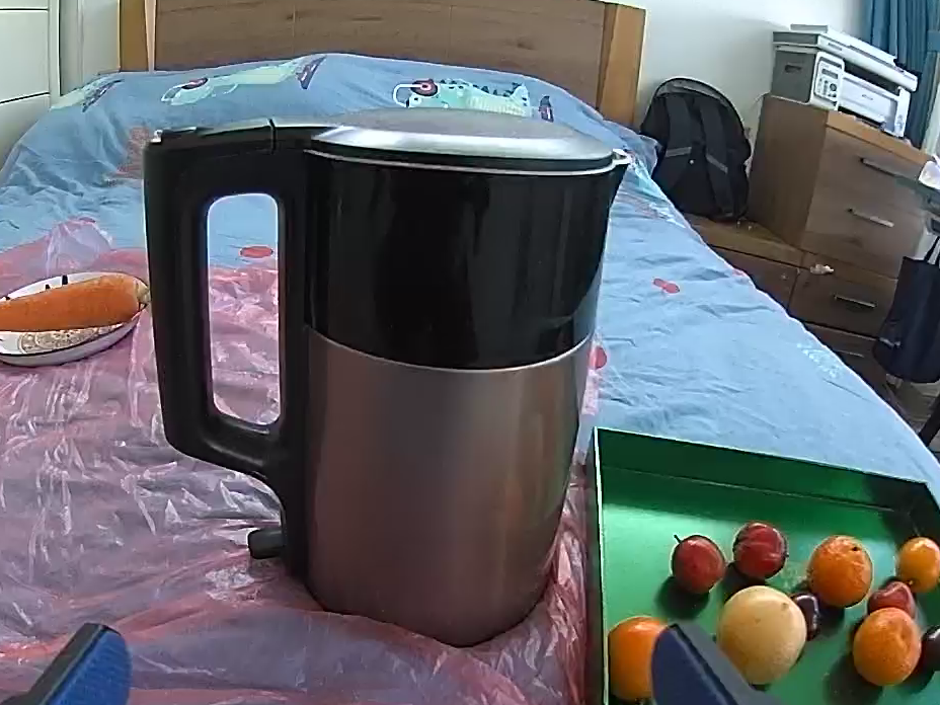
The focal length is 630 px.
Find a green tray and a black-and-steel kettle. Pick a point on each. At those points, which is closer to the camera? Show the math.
Green tray: at (652, 490), depth ≈ 39.9 cm
Black-and-steel kettle: at (439, 239), depth ≈ 19.8 cm
Comparison: 19.8 < 39.9
Answer: black-and-steel kettle
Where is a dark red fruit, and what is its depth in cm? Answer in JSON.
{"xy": [698, 559], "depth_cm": 31.6}
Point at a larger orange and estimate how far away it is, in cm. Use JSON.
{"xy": [839, 568], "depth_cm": 29.5}
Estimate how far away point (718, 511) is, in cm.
38.3
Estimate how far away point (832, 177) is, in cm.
127.1
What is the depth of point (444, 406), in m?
0.232
